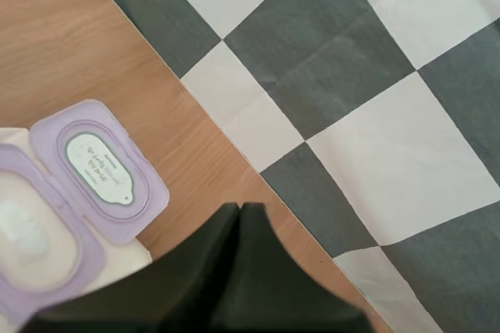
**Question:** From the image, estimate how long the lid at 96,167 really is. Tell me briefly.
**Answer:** Judging from the image, the lid at 96,167 is about 109 mm long.

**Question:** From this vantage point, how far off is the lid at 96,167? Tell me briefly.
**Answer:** The lid at 96,167 appears at a camera distance of 287 mm.

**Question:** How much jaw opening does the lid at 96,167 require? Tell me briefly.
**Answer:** The lid at 96,167 is roughly 67 mm across.

